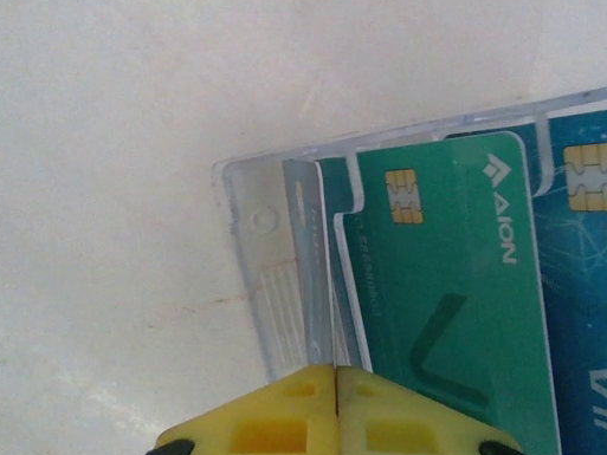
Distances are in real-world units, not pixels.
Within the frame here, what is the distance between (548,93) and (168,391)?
149mm

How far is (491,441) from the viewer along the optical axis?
0.063 metres

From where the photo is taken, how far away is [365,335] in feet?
0.358

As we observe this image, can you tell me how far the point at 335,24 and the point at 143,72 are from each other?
0.179 ft

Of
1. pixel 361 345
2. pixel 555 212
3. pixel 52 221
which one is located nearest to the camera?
pixel 555 212

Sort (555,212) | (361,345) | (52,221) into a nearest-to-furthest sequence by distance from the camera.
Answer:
(555,212)
(361,345)
(52,221)

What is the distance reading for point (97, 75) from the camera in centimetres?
12.6

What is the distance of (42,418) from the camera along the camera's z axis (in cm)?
14.1

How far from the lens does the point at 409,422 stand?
2.81 inches

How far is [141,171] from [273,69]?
47 millimetres

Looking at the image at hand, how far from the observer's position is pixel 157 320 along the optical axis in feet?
0.458

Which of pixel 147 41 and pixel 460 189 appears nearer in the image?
pixel 460 189

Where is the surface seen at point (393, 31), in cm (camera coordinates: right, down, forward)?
(2.6, -5.7, 13.2)

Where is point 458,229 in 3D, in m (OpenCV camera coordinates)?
(0.028, 0.000, 0.081)

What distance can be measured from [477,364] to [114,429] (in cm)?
11.3

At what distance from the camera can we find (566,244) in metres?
0.074

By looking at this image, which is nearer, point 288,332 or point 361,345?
point 361,345

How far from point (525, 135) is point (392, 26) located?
7.3cm

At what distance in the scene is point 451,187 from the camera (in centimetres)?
8.0

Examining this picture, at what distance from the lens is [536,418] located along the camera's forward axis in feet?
0.262

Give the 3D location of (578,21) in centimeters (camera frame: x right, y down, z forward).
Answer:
(8.5, -6.3, 13.7)

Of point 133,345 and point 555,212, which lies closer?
point 555,212

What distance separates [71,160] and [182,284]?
4.6 centimetres
